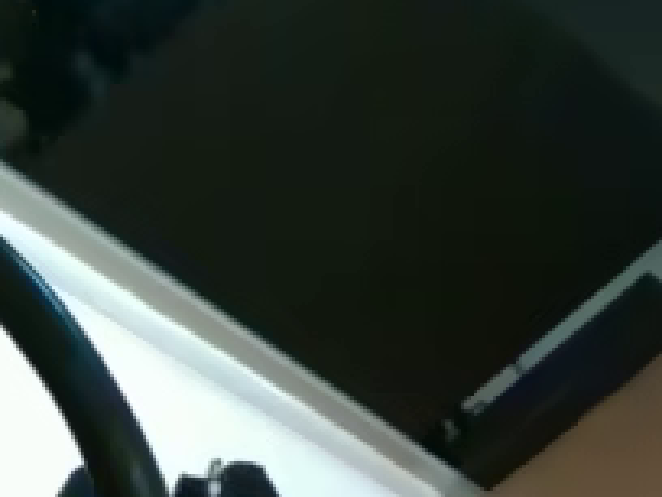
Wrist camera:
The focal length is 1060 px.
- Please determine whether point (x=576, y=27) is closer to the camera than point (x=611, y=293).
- yep
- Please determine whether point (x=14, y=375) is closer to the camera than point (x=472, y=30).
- yep
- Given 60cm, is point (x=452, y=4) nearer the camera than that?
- nope
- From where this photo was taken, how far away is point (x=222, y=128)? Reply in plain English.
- Along the camera's viewing axis, point (x=222, y=128) is 77.9cm out.
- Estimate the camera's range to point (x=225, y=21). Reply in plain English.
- Along the camera's viewing axis, point (x=225, y=21) is 72.8cm out.
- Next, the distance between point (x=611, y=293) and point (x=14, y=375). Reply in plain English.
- Point (x=14, y=375) lies at a distance from point (x=611, y=293) of about 60.6cm.
